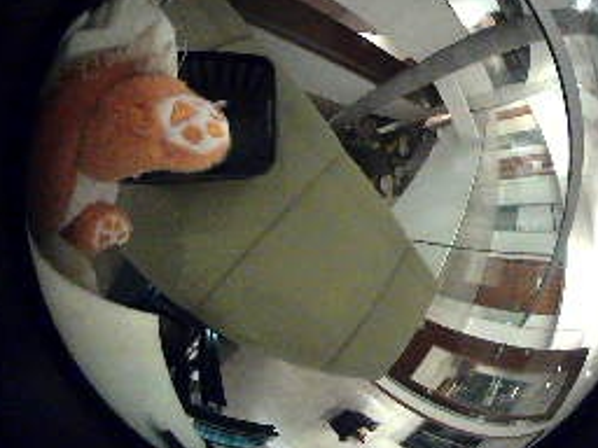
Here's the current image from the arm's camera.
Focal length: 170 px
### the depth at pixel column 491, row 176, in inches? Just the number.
79

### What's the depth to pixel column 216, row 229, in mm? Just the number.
470

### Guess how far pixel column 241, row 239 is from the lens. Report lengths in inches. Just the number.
20

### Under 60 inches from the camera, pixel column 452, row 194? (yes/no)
No

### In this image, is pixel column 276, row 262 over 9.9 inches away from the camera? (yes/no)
Yes

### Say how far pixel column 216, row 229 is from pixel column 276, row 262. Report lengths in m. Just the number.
0.20

